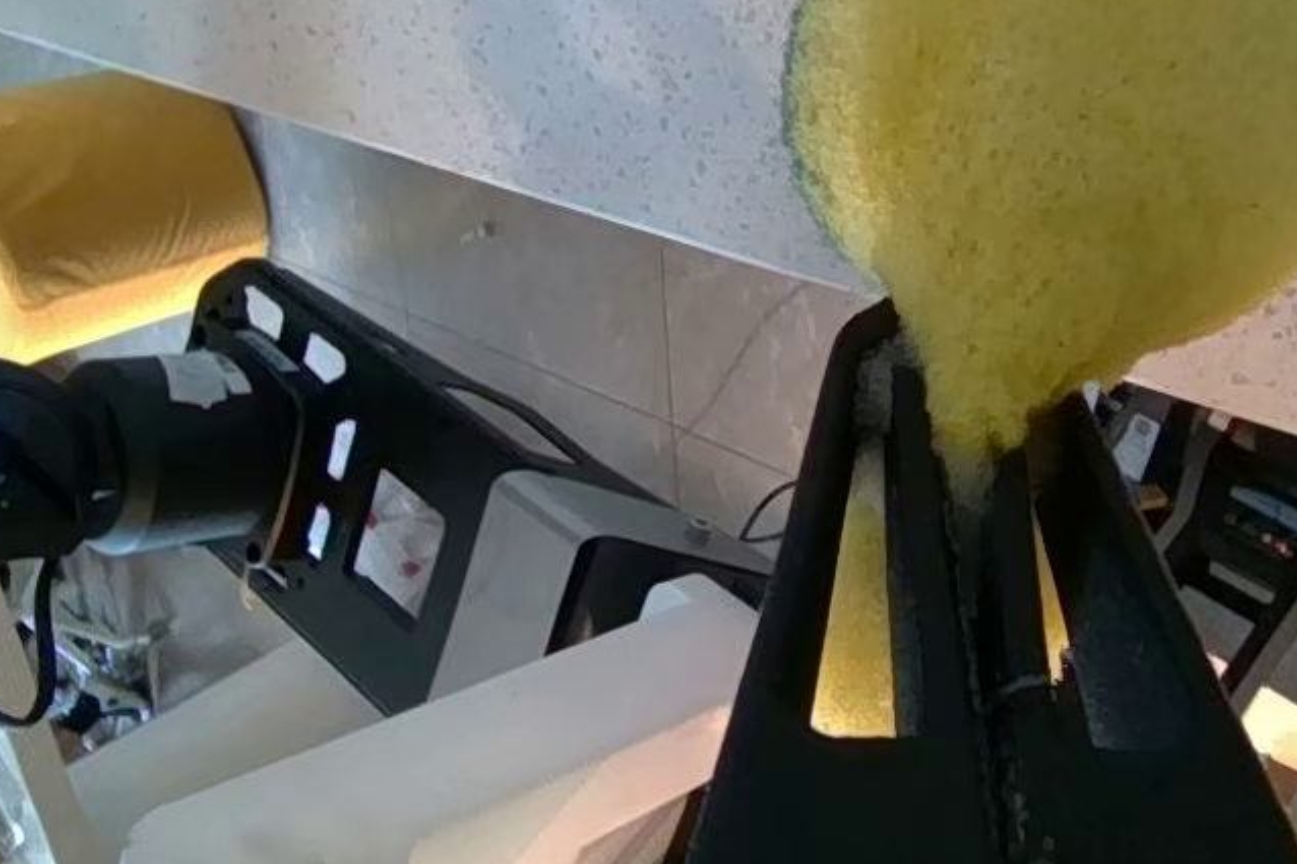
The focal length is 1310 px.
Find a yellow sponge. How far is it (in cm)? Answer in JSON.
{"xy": [70, 186], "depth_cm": 193.9}
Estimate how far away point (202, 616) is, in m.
3.25
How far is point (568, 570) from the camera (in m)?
0.51
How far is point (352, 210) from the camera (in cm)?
207.0
